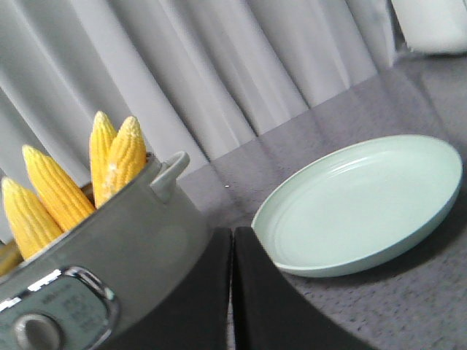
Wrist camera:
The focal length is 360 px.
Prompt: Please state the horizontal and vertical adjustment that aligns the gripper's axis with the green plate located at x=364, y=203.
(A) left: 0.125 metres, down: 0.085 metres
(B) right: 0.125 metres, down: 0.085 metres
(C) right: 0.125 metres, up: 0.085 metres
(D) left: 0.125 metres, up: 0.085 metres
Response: B

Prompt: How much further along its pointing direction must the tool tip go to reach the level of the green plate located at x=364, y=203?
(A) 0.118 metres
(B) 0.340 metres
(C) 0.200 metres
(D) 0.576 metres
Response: C

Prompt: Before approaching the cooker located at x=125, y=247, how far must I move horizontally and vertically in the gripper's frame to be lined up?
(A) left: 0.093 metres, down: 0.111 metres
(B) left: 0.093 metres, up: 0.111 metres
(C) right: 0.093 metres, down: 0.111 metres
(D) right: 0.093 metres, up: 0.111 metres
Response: A

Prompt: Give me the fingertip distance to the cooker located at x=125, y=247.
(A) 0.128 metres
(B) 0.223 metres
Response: B

